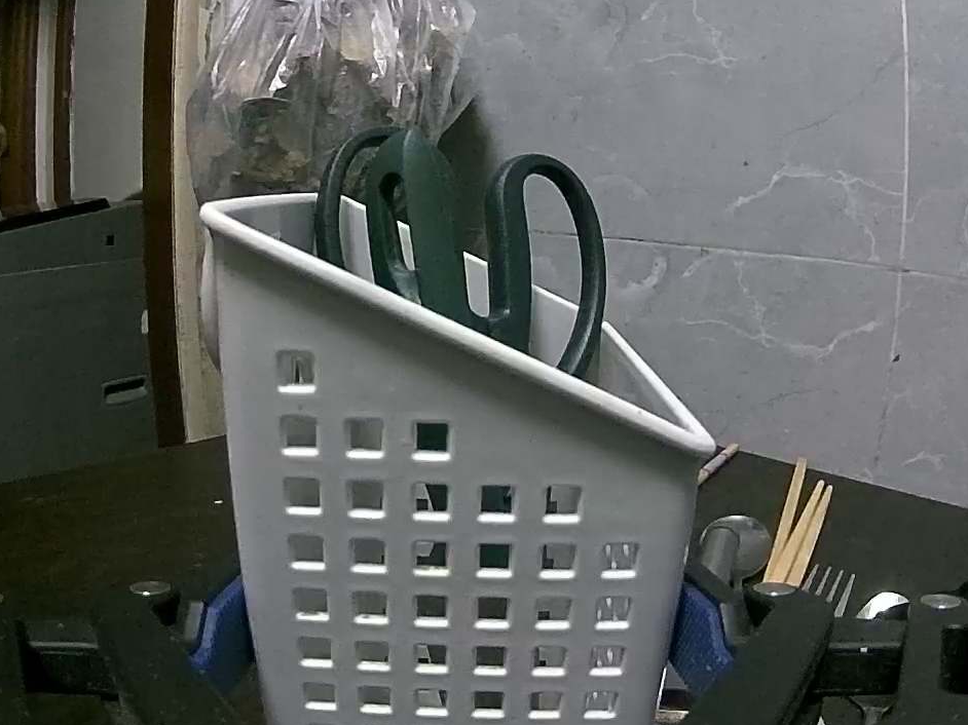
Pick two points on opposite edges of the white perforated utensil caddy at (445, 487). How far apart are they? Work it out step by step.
Real span: about 6.8 cm
Edges: (232, 491), (696, 484)
Apparent span = sqrt((696 - 232)^2 + (491 - 484)^2) = 464 px
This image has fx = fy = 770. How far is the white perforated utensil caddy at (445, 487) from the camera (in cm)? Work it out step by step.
Distance from the camera = focal length * real span / apparent span = 770 * 6.8 / 464 = 11.3 cm
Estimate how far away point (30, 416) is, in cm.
98.6
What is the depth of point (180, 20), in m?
0.717
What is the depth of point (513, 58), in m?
0.609
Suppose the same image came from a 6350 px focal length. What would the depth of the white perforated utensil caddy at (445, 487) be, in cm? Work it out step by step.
Distance from the camera = focal length * real span / apparent span = 6350 * 6.8 / 464 = 93.1 cm
